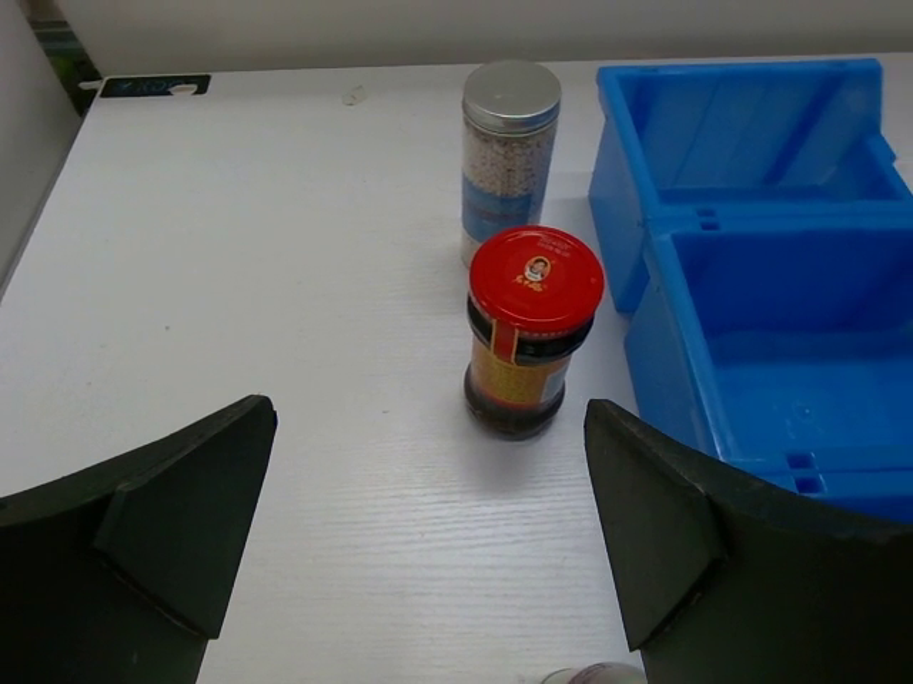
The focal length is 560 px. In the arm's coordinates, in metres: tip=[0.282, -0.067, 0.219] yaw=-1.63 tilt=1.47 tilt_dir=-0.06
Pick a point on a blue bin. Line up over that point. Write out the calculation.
Blue bin: pixel (708, 143)
Spot straight below the gripper: (430, 575)
Offset right in the picture ≈ 0.217 m
Offset up in the picture ≈ 0.315 m
Picture right, in the arm's axes = (cos(yaw), sin(yaw)) = (cos(-1.63), sin(-1.63)) = (-0.059, -0.998)
Picture up, in the arm's axes = (-sin(yaw), cos(yaw)) = (0.998, -0.059)
Move = offset right · picture right + offset up · picture up = 0.217 · (-0.059, -0.998) + 0.315 · (0.998, -0.059) = (0.302, -0.235) m
New position = tip + move = (0.282, -0.067) + (0.302, -0.235) = (0.584, -0.302) m
Distance to move = √(0.302² + (-0.235)²) = 0.383 m
Lined up before moving (within 0.02 m)? 0.383 ≥ 0.02, so no
